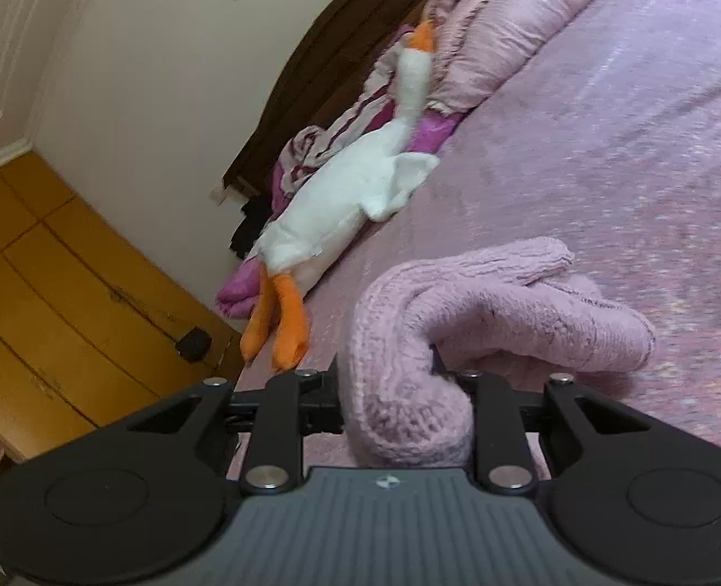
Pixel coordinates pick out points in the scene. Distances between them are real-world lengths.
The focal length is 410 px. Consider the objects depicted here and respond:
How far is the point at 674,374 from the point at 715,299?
0.052m

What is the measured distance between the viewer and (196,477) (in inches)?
2.23

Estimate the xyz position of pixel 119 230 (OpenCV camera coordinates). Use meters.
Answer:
(-1.667, -0.394, 2.460)

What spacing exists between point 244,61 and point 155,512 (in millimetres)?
2158

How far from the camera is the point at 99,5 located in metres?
1.595

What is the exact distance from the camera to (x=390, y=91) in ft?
4.395

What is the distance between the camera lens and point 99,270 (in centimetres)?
221.3

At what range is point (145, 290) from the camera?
7.899 ft

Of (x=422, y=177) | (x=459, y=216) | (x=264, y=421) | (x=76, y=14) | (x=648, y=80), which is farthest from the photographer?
(x=76, y=14)

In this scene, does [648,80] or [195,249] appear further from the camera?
[195,249]

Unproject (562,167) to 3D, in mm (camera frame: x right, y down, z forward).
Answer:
(235, -144, 424)

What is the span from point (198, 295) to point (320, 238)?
1.951 metres

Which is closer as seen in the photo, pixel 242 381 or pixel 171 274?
pixel 242 381

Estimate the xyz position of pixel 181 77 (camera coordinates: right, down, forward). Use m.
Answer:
(-0.986, -1.124, 1.840)

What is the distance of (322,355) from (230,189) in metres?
1.744

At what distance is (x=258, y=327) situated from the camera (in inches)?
47.05

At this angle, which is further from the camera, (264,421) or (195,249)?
(195,249)

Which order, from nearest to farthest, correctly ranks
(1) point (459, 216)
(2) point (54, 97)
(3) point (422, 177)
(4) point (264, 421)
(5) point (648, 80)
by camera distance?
(4) point (264, 421)
(5) point (648, 80)
(1) point (459, 216)
(3) point (422, 177)
(2) point (54, 97)

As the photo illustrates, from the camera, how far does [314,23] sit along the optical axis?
1.586 meters

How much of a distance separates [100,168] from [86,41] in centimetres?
84.3

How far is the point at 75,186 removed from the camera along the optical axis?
90.78 inches

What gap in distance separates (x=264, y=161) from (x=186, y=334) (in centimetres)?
116.5

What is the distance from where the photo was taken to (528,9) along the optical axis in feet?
2.491
